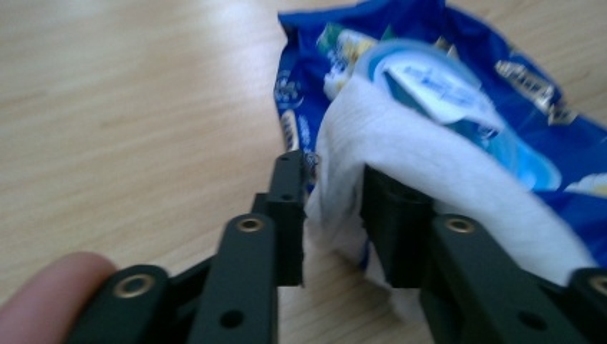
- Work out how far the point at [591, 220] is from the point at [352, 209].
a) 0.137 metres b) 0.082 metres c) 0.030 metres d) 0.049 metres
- b)
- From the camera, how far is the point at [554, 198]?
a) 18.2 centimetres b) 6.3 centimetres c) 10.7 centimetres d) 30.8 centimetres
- c)
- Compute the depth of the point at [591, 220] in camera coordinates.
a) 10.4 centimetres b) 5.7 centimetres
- a)
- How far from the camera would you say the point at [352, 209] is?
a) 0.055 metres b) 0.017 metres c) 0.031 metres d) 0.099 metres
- d)
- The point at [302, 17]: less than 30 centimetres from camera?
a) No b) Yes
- b)
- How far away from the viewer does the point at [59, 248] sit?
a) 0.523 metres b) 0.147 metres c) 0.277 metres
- b)
